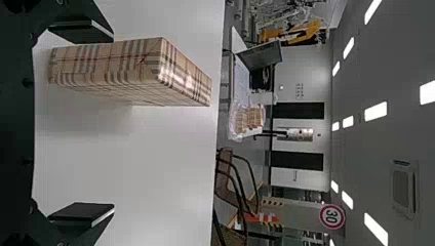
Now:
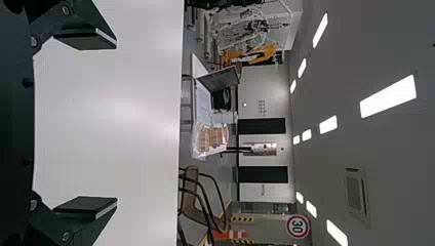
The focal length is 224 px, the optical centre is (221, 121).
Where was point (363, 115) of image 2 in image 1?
[423, 101]
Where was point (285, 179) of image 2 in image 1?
[320, 167]
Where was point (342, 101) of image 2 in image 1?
[395, 86]
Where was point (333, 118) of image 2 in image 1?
[383, 104]
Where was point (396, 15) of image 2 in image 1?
out of view
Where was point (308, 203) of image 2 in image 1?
[344, 193]
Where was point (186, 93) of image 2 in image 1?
[224, 72]
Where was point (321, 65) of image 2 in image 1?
[373, 44]
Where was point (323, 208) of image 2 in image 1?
[362, 201]
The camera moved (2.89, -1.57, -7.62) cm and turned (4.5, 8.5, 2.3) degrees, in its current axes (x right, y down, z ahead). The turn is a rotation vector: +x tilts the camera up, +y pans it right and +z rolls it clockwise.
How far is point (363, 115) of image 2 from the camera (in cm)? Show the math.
In image 1: (423, 101)
Lens distortion: small
With the camera's turn undone = (423, 101) rotated by (-4.5, -8.5, -2.3) degrees = (368, 113)
Disparity in x = 368 − 363 = 5 px, too small to triangulate
Depth by eye ≈ 344.6 cm
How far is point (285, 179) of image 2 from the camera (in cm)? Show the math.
In image 1: (320, 167)
Lens distortion: small
With the camera's turn undone = (320, 167) rotated by (-4.5, -8.5, -2.3) degrees = (286, 179)
Disparity in x = 286 − 285 = 1 px, too small to triangulate
Depth by eye ≈ 905.4 cm
